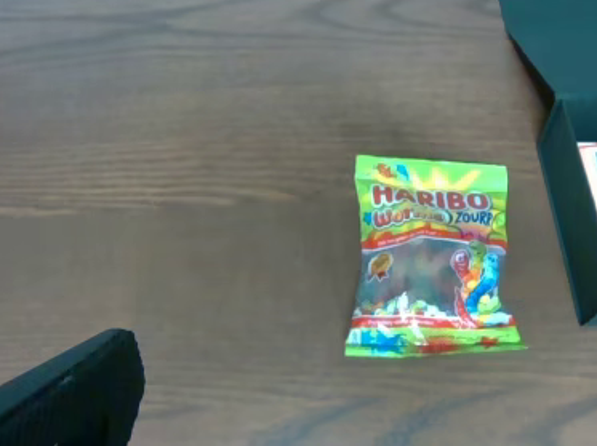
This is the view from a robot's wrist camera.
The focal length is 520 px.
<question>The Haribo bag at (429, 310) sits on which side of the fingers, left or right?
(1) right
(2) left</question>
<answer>(1)</answer>
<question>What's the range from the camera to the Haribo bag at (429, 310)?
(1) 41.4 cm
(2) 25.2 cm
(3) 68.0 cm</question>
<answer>(1)</answer>
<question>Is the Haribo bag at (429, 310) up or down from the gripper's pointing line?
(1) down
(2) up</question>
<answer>(1)</answer>
